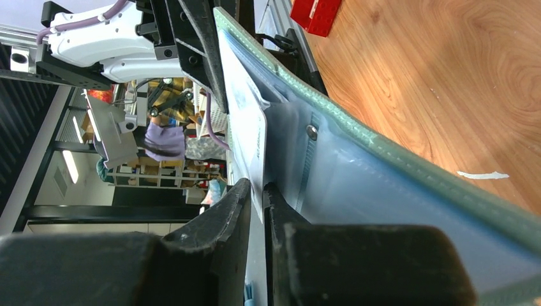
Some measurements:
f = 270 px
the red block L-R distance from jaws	75 millimetres right
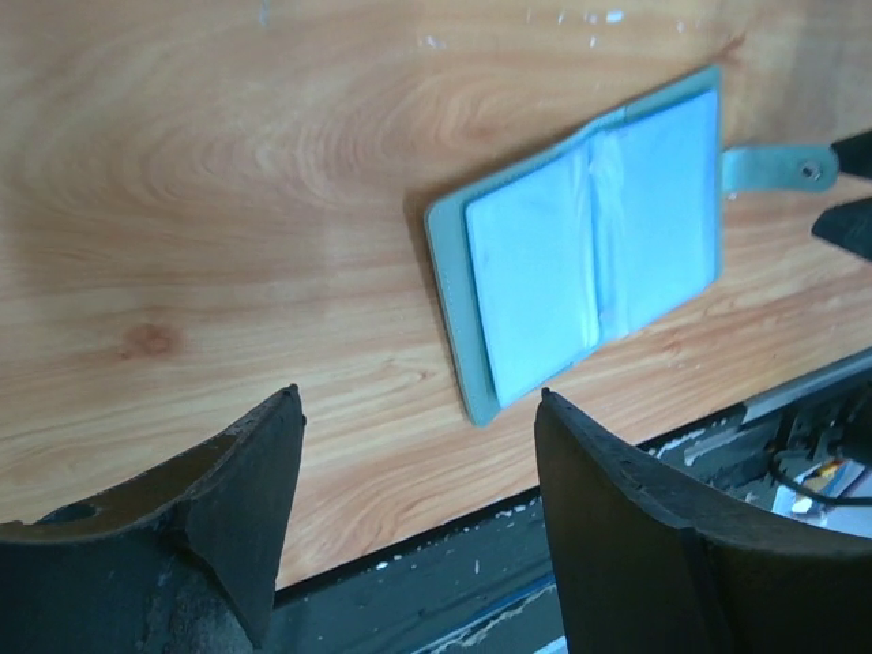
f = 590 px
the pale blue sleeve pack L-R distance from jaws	62 millimetres right
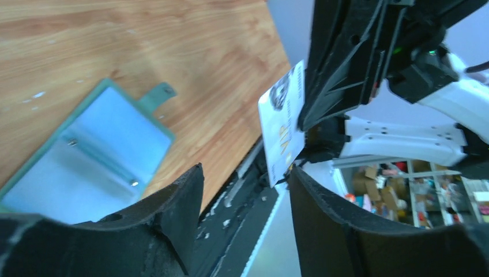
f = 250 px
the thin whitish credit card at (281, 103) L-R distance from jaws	22 millimetres right
